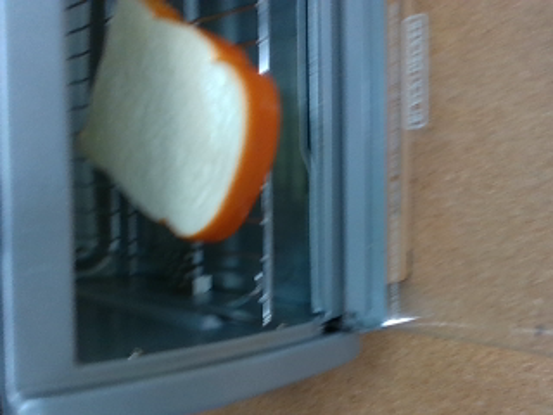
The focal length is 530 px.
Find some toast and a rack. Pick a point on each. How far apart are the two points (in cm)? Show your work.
Toast: at (173, 113), depth ~ 26.7 cm
Rack: at (173, 260), depth ~ 36.7 cm
Difference in the image plane ~ 8.7 cm
Depth difference = 36.7 - 26.7 = 10.0 cm
Straight-line distance = sqrt(difference in the image plane**2 + depth difference**2) = sqrt(8.7**2 + 10.0**2) = 13.3 cm
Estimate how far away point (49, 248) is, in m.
0.20
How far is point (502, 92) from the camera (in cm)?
31.5
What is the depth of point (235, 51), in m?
0.26
